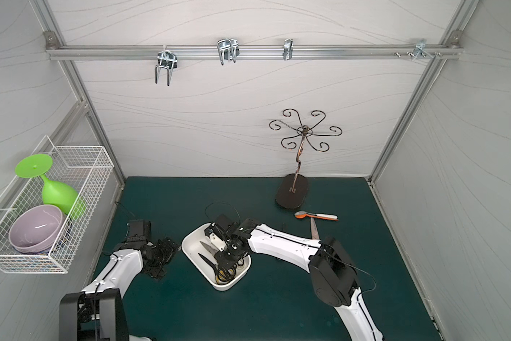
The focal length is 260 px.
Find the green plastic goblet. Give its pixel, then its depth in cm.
(68, 199), 64.2 cm
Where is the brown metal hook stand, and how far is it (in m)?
(287, 196), 1.171 m
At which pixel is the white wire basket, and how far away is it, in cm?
(55, 201), 64.7 cm
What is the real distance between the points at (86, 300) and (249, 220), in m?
0.408
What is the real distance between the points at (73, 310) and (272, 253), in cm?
41.2
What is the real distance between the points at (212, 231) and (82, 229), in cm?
33.2
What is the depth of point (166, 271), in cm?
89.6
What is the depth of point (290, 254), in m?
0.589
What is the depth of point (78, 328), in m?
0.435
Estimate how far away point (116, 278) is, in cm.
51.3
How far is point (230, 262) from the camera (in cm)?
83.1
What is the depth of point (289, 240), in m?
0.613
